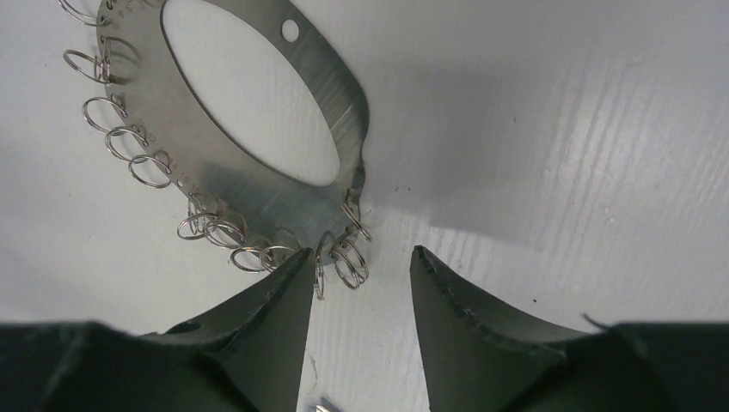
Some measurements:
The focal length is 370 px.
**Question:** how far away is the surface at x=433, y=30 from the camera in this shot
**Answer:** From the viewpoint of this photo, the surface at x=433, y=30 is 141 millimetres away.

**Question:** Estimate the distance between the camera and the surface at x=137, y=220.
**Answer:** The depth of the surface at x=137, y=220 is 236 millimetres.

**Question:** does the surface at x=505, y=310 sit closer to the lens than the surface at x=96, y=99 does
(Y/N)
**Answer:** Y.

